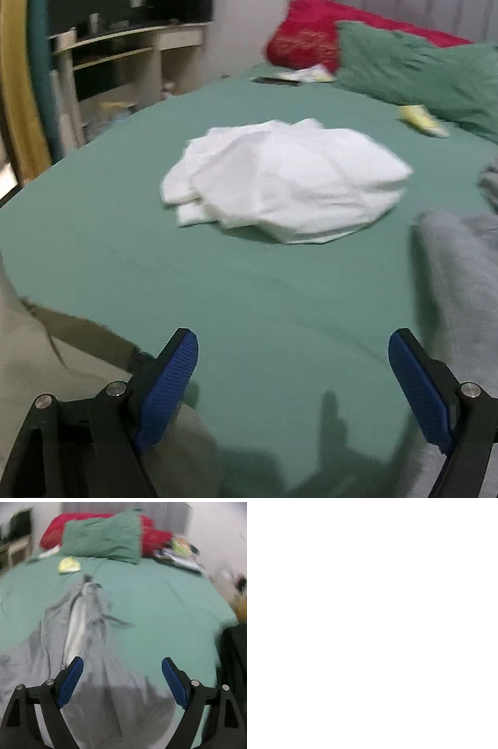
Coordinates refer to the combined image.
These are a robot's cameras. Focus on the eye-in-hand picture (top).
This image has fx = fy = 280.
Q1. Camera-to-spot at x=226, y=428 range, in millimetres? A rough figure will do.
A1. About 149 mm

Q2. What's the depth of the spot at x=396, y=474 in this frame, in millimetres? A rough figure will do.
A2. About 114 mm

Q3. What's the distance to the spot at x=169, y=88 from the camera position, in millimetres? A rough figure will do.
A3. About 1489 mm

Q4. Tell me the distance from the viewpoint to the spot at x=123, y=242. (in millimetres) A rough figure will do.
A4. About 269 mm

Q5. Camera-to-spot at x=313, y=369 range, in millimetres? A rough figure will do.
A5. About 175 mm

Q6. Depth of the spot at x=216, y=330 from the viewer, in millimetres? A rough figure will do.
A6. About 201 mm

